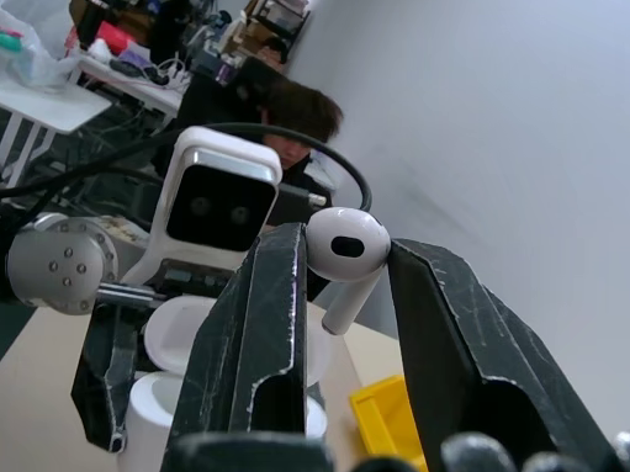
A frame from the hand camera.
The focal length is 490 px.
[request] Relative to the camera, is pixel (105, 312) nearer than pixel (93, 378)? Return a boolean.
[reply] False
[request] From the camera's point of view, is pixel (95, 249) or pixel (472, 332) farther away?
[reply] Pixel (95, 249)
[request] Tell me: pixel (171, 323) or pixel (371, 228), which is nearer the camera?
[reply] Pixel (371, 228)
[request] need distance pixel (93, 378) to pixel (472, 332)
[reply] 0.126 meters
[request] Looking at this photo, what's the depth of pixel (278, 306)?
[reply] 0.066 meters
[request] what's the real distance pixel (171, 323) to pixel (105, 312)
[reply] 0.025 meters
